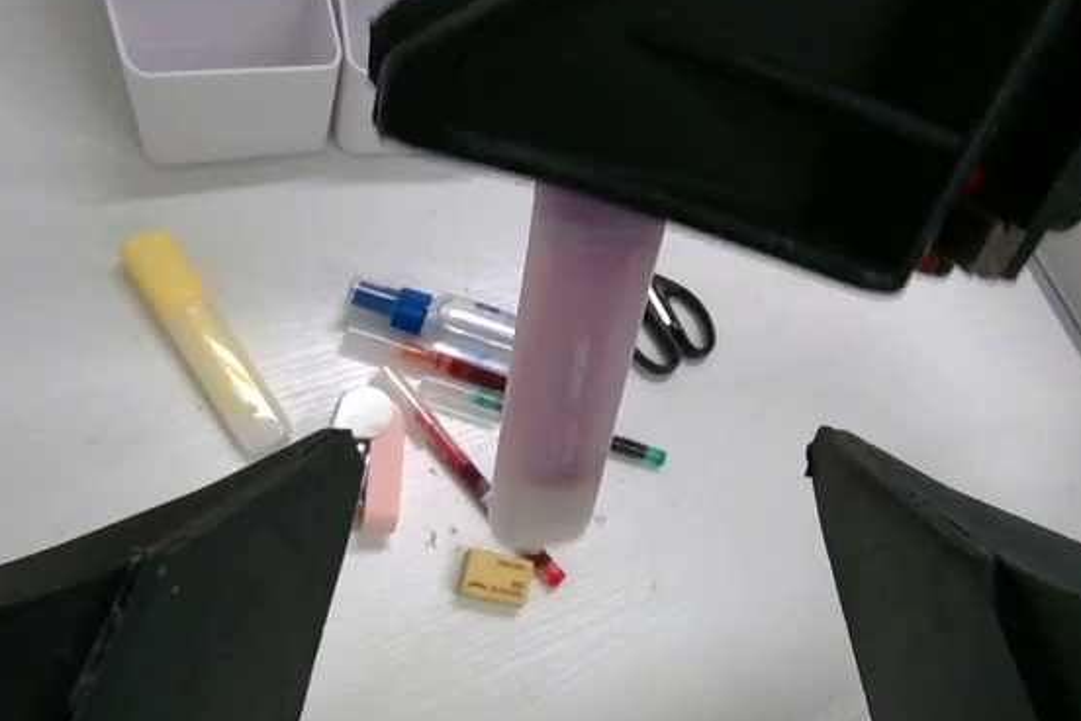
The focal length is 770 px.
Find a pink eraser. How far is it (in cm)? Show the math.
Pixel: (380, 518)
Edge pixels: (378, 533), (391, 424)
Span in pixels = √((391 - 378)² + (533 - 424)²) = 110 px
Actual span ≈ 5.0 cm
Depth = focal length × actual span / span in pixels = 770 × 5.0 / 110 = 35.0 cm
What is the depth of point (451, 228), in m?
0.446
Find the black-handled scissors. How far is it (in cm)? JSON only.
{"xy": [668, 296], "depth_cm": 48.6}
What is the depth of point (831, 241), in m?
0.117
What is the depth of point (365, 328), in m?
0.401
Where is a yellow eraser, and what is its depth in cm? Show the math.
Pixel: (494, 576)
Edge pixels: (462, 571), (529, 585)
Span in pixels = √((529 - 462)² + (585 - 571)²) = 68 px
Actual span ≈ 3.3 cm
Depth = focal length × actual span / span in pixels = 770 × 3.3 / 68 = 37.4 cm
